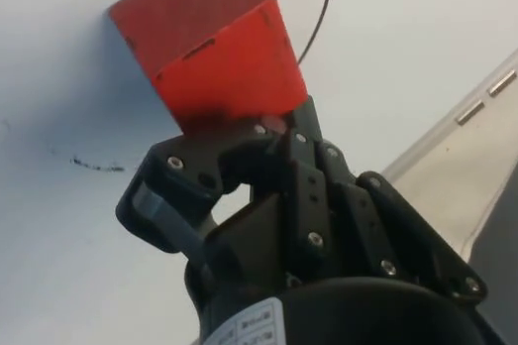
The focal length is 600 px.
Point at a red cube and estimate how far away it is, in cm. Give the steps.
Position in the image: (203, 28)
Endpoints: (154, 85), (278, 10)
Span in pixels = √((278 − 154)² + (85 − 10)²) = 145 px
Physical span ≈ 4.2 cm
Depth = focal length × physical span ÷ span in pixels = 600 × 4.2 ÷ 145 = 17.4 cm
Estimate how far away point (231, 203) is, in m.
0.349
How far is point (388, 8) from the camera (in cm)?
27.5
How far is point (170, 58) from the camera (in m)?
0.175
